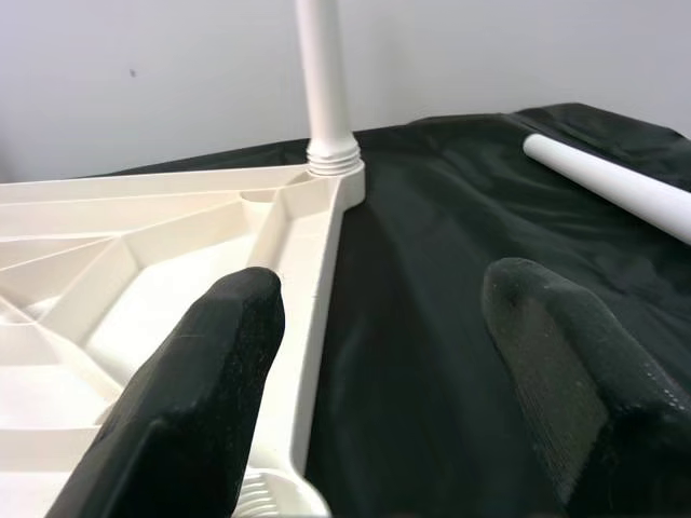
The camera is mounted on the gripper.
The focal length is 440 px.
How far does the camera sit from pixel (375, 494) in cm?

Approximately 18.5 cm.

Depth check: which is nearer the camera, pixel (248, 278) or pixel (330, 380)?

Closer: pixel (248, 278)

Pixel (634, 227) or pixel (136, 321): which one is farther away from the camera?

That's pixel (634, 227).

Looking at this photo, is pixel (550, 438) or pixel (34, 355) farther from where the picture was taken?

Farther: pixel (34, 355)

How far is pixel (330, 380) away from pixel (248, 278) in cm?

It's about 16.0 cm.

